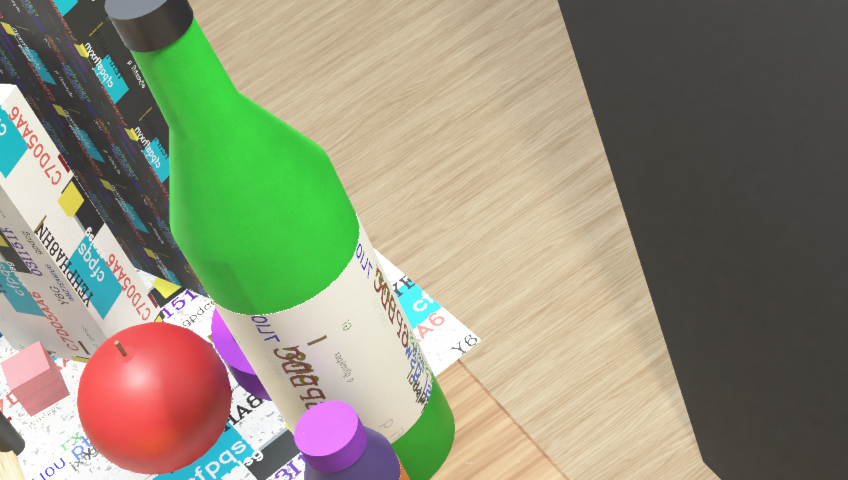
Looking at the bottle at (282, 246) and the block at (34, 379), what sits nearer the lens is the bottle.
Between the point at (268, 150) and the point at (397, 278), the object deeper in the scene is the point at (397, 278).
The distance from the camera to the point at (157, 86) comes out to 65 cm.
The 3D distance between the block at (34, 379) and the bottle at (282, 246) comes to 29 cm.
